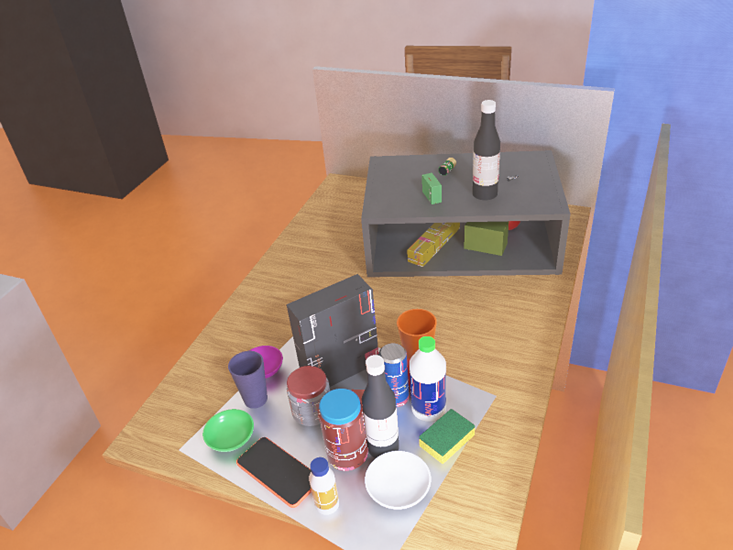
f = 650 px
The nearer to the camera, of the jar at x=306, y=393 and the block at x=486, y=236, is the jar.
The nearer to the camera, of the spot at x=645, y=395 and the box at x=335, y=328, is the spot at x=645, y=395.
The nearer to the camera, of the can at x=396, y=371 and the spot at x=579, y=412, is the can at x=396, y=371.
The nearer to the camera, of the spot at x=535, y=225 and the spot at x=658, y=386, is the spot at x=535, y=225.
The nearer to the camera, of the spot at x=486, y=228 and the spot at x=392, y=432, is the spot at x=392, y=432.
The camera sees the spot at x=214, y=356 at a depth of 146 centimeters.
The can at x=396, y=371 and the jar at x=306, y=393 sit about 17 centimeters from each other.
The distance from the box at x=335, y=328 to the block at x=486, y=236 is 53 centimeters.
